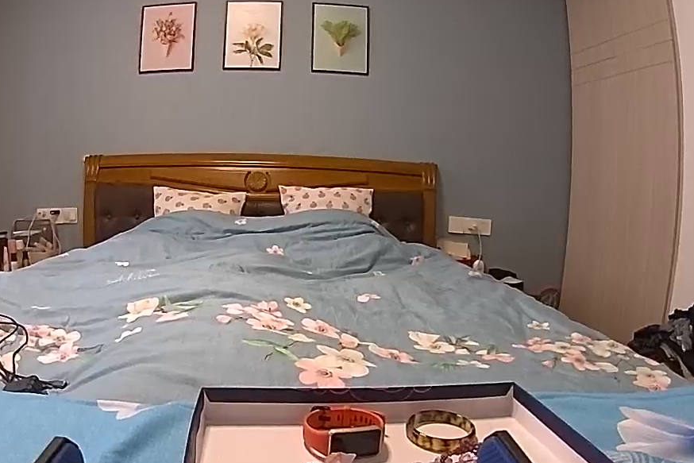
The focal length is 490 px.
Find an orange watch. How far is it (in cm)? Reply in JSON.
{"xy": [346, 435], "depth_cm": 35.3}
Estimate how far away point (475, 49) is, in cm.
225.4
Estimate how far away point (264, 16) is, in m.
2.224
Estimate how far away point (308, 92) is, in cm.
231.8
